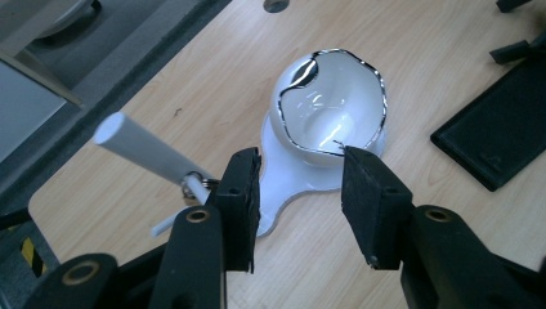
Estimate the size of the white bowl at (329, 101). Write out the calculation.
True span: about 13.0 cm
Opposite edges: (327, 50), (327, 165)
Span in the image = 165 - 50 = 115 px
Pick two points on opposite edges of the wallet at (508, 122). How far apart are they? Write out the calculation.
True span: about 9.4 cm
Opposite edges: (483, 92), (536, 156)
Span in the image = sqrt((536 - 483)^2 + (156 - 92)^2) = 83 px
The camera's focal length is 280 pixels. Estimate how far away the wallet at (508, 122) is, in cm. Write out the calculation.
Distance from the camera = focal length * true span / span in the image = 280 * 9.4 / 83 = 31.7 cm
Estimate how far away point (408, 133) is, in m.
0.369
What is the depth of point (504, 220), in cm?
30.9
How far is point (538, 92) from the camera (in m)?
0.341
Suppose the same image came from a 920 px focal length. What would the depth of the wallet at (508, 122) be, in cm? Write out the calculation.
Distance from the camera = focal length * true span / span in the image = 920 * 9.4 / 83 = 104.2 cm
